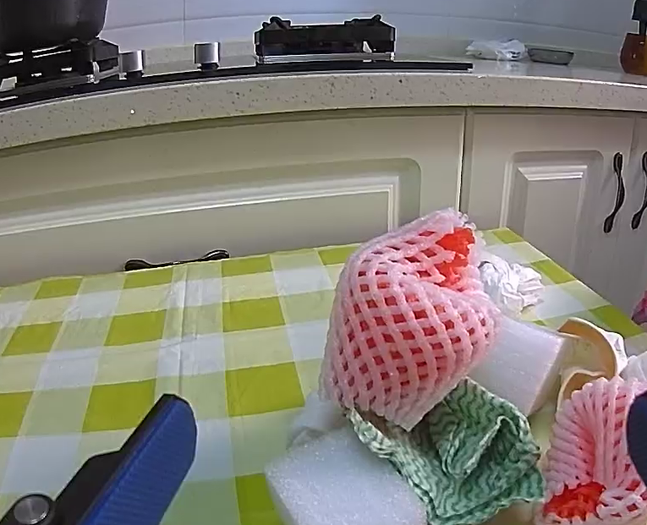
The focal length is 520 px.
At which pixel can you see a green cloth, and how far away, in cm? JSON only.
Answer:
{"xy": [468, 457], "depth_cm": 24.0}

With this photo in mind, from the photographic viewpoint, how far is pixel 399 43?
43.86 inches

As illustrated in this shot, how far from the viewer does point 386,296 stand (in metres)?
0.23

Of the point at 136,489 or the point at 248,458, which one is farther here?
the point at 248,458

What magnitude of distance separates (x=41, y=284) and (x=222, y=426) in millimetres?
355

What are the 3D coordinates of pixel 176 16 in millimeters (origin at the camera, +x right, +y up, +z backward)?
(-334, 520, -1008)

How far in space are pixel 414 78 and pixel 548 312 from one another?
29.9 centimetres

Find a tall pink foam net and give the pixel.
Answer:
[405, 327]

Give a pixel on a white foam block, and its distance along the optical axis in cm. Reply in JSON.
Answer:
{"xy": [348, 512], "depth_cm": 20.4}

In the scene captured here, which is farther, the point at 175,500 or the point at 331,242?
the point at 331,242

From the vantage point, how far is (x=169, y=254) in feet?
2.04

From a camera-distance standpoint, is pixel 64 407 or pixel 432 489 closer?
pixel 432 489

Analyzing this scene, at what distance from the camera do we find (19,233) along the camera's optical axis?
0.57 metres

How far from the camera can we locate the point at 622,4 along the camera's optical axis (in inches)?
45.37

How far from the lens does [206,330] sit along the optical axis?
464mm

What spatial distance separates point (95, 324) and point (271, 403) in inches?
8.70

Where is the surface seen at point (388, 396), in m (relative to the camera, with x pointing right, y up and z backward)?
(0.029, -0.061, -0.232)

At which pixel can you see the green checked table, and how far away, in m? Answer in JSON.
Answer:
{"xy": [18, 373], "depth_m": 0.404}

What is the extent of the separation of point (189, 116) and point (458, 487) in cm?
45.0

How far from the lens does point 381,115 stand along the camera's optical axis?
1.957 feet

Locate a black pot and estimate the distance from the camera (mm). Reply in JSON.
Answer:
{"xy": [47, 4], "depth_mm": 640}

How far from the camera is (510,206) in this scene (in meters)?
0.69
